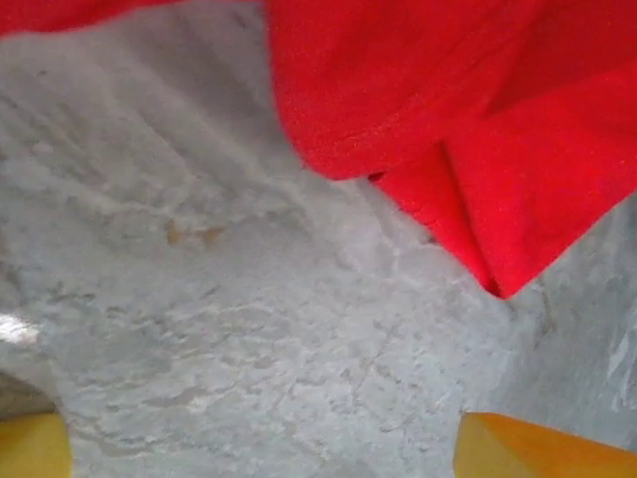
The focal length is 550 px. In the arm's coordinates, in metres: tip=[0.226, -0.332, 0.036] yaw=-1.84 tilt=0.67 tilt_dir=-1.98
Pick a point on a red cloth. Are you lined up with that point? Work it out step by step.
Red cloth: pixel (525, 122)
Going straight down, the gripper lands at: (196, 374)
Gap right in the picture ≈ 0.072 m
Gap up in the picture ≈ 0.040 m
Picture right, in the arm's axes = (cos(yaw), sin(yaw)) = (cos(-1.84), sin(-1.84)) = (-0.266, -0.964)
Picture up, in the arm's axes = (-sin(yaw), cos(yaw)) = (0.964, -0.266)
Move = gap right × picture right + gap up × picture up = 0.072 × (-0.266, -0.964) + 0.040 × (0.964, -0.266) = (0.019, -0.080) m
New position = tip + move = (0.226, -0.332) + (0.019, -0.080) = (0.245, -0.412) m
Distance to move = √(0.019² + (-0.080)²) = 0.082 m
Lined up (within 0.02 m)? 0.082 ≥ 0.02, so no
